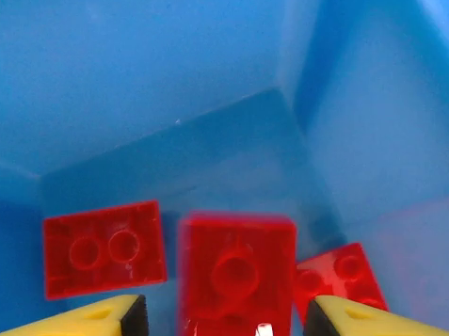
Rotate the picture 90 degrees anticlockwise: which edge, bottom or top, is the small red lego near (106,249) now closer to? Bottom
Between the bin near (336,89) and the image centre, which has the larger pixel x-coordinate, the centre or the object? The object
